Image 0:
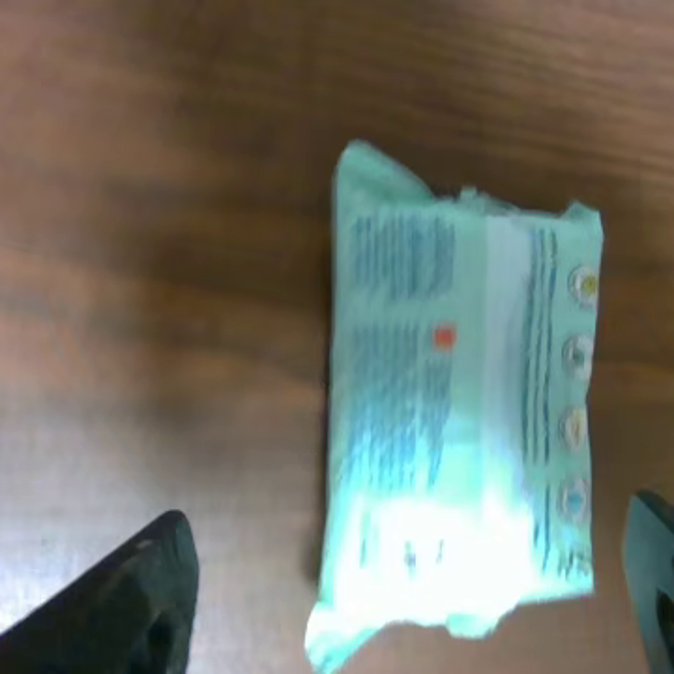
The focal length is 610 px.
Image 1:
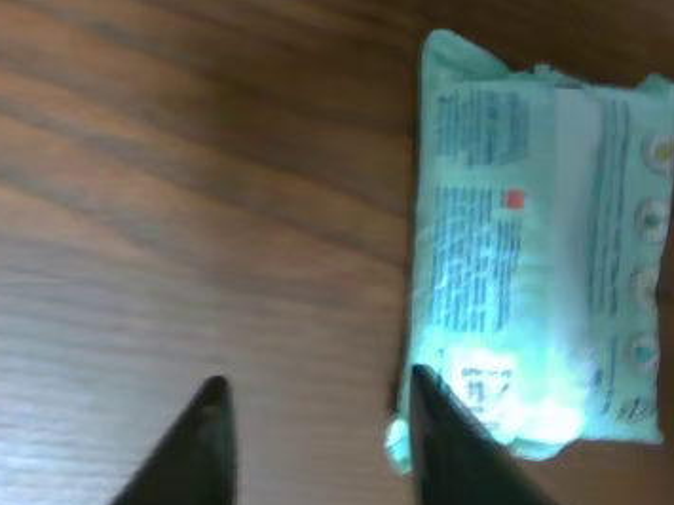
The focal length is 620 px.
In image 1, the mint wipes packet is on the right.
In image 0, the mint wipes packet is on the right.
